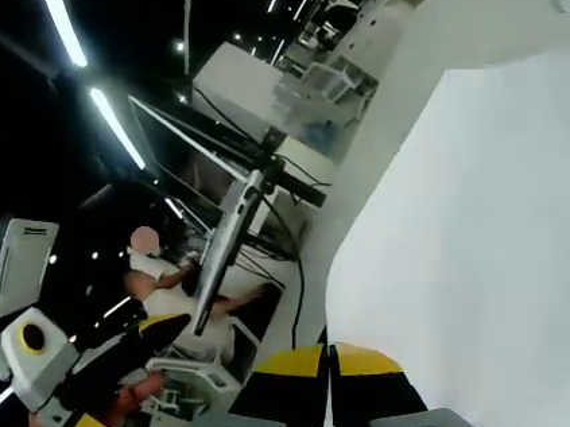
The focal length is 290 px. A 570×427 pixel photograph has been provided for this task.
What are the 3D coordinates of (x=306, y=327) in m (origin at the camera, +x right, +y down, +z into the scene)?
(0.023, 0.136, 0.319)

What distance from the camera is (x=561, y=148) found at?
105 millimetres

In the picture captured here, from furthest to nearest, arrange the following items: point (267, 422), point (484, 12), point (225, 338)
point (225, 338) > point (484, 12) > point (267, 422)

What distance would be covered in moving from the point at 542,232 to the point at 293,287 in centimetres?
36.6

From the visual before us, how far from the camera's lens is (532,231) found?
11.0 cm

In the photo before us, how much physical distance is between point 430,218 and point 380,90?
442mm

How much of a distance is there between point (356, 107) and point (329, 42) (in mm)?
1656

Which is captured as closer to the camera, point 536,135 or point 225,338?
point 536,135

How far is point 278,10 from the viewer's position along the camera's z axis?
417.0 centimetres

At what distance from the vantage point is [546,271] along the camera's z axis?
92 millimetres

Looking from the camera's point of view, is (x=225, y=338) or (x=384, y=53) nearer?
(x=225, y=338)

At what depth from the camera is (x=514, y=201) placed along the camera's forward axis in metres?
0.132

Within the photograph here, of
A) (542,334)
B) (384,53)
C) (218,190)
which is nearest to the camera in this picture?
(542,334)

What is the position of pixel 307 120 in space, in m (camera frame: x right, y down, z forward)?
(0.301, -1.315, 3.868)

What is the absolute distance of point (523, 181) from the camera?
129 millimetres

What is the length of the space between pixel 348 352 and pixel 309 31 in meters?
5.045

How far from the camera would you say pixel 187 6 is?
271.0 cm

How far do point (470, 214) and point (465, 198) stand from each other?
0.71 inches

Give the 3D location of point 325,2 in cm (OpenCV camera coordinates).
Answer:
(54.0, -355.6, 377.6)

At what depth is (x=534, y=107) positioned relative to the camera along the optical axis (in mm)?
137

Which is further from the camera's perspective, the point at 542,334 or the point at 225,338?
the point at 225,338

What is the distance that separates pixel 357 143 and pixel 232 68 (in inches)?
173.72

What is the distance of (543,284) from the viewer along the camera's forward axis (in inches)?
3.57
